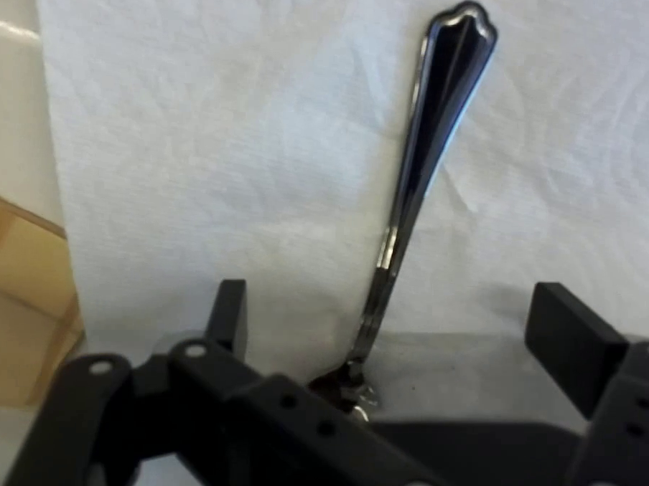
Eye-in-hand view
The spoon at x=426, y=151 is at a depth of 0.156 m.
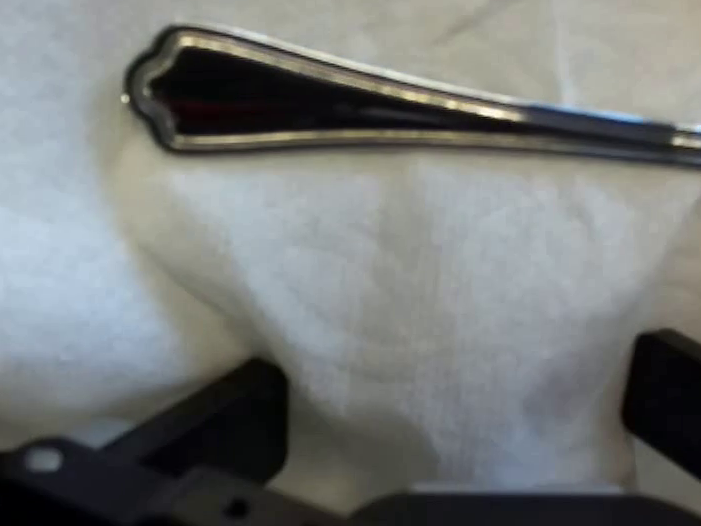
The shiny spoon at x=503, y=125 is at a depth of 0.135 m.
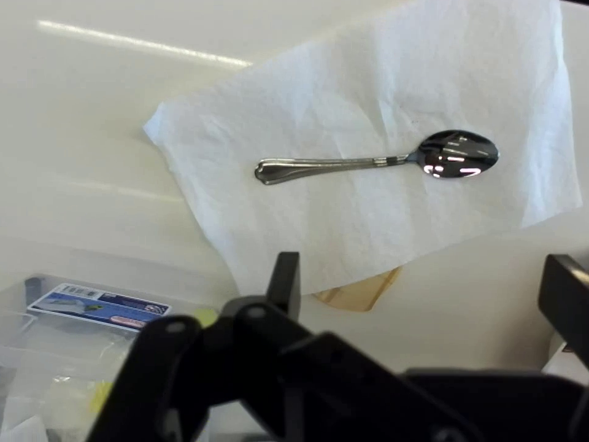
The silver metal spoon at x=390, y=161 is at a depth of 0.317 m.
